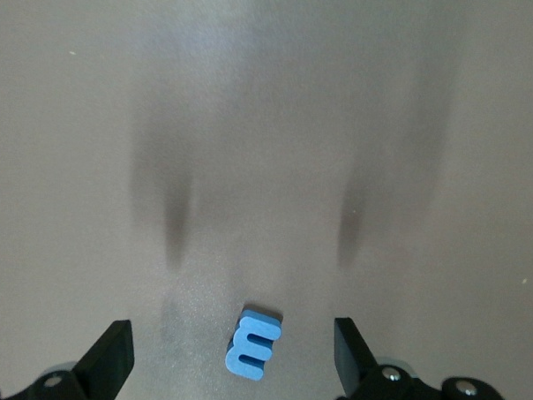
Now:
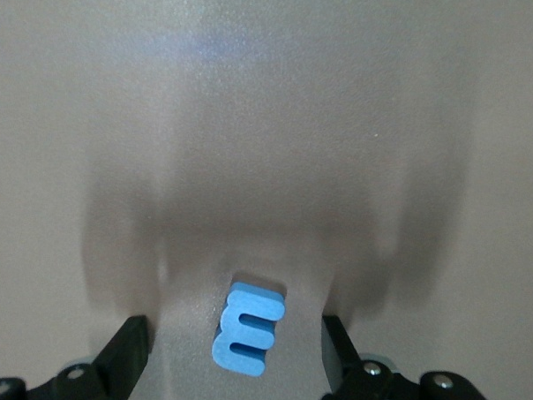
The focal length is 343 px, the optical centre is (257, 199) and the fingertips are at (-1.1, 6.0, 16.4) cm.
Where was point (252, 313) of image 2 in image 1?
[257, 334]
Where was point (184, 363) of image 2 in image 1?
[202, 367]
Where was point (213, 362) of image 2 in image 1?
[225, 368]
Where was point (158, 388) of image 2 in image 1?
[179, 387]
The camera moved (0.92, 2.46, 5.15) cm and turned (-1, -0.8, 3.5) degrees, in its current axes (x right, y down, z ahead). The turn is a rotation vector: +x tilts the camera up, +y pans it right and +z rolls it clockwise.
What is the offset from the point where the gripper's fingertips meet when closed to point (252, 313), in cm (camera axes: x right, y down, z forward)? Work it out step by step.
In image 1: (257, 334)
Lens distortion: small
Corrected for the turn = (257, 334) rotated by (1, 0.8, -3.5) degrees = (270, 327)
Parallax in x = 270 − 252 = 18 px
Pixels from centre = 270 − 257 = 13 px
Depth = (focal length × move right − pixels from centre × move ahead) / parallax = (343 × 0.92 − 13 × 5.15) / 18 = (315.56 − 66.95) / 18 = 248.61 / 18 = 13.8 cm
Right of the camera = (x − centre x) × depth / focal length = (252 − 257) × 13.8 / 343 = -0.2 cm
Down from the camera = (y − centre y) × depth / focal length = (313 − 199) × 13.8 / 343 = 4.6 cm
From the fingertips = (right, down, depth) − fingertips = (-0.2, 4.6, 13.8) − (-1.1, 6.0, 16.4) = (0.9, -1.4, -2.6) cm
Is that point where the fingertips would close? maybe
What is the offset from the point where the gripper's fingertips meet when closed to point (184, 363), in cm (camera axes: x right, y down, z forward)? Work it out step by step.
In image 1: (202, 367)
Lens distortion: small
Corrected for the turn = (202, 367) rotated by (1, 0.8, -3.5) degrees = (217, 362)
Parallax in x = 217 − 184 = 33 px
Pixels from centre = 217 − 257 = -40 px
Depth = (focal length × move right − pixels from centre × move ahead) / parallax = (343 × 0.92 − (-40) × 5.15) / 33 = (315.56 − (-206)) / 33 = 521.56 / 33 = 15.8 cm
Right of the camera = (x − centre x) × depth / focal length = (184 − 257) × 15.8 / 343 = -3.4 cm
Down from the camera = (y − centre y) × depth / focal length = (363 − 199) × 15.8 / 343 = 7.6 cm
From the fingertips = (right, down, depth) − fingertips = (-3.4, 7.6, 15.8) − (-1.1, 6.0, 16.4) = (-2.3, 1.6, -0.6) cm
Is that point where the fingertips would close? maybe
